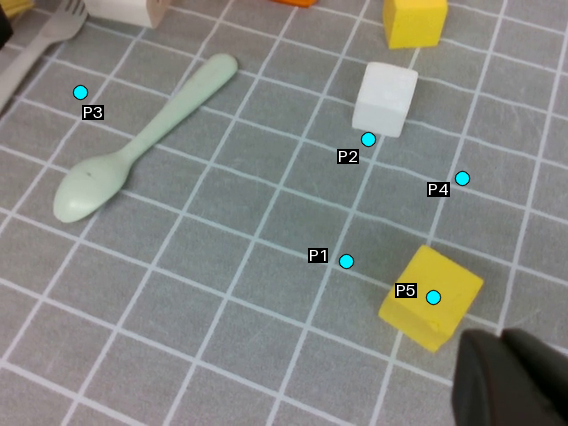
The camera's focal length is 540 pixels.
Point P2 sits 34.8 cm from the camera.
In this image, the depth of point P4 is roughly 33.4 cm.
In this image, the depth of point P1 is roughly 31.0 cm.
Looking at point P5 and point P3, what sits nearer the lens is point P5.
